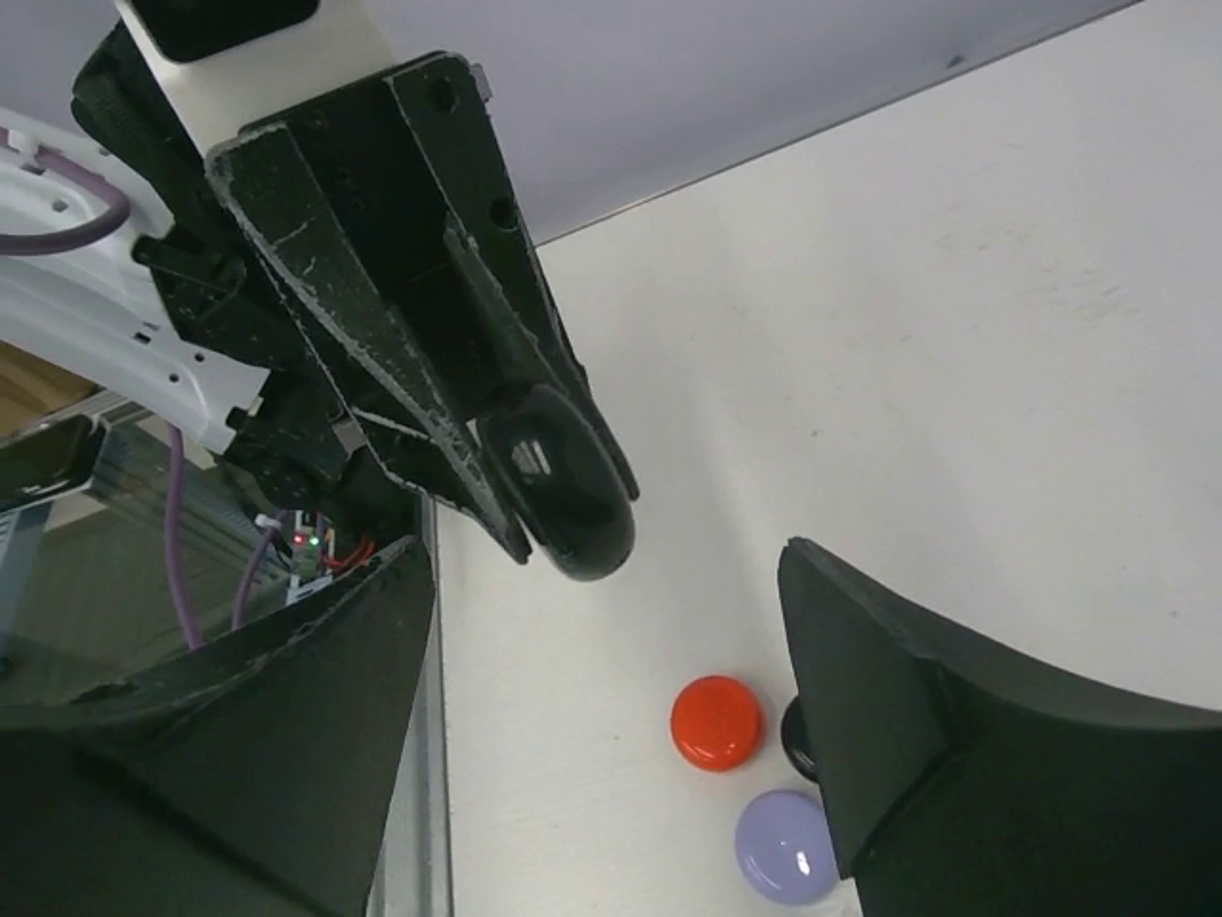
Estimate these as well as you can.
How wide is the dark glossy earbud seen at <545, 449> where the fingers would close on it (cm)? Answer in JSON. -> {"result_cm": 2.1}
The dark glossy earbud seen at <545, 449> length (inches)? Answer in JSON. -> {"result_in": 1.7}
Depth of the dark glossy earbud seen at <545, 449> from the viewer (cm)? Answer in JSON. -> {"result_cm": 15.2}
